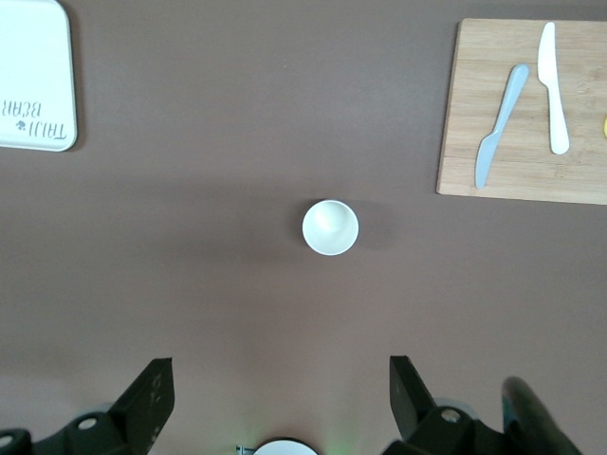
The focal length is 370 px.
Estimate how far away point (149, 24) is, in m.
0.533
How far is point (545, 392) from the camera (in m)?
0.615
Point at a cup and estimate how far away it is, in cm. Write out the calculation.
Position in the image: (329, 227)
Endpoints: (330, 199), (330, 255)
Apparent size = 255 - 199 = 56 px
Real size ≈ 8.3 cm
Distance = focal length * real size / apparent size = 370 * 8.3 / 56 = 54.8 cm
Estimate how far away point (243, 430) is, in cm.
67.7
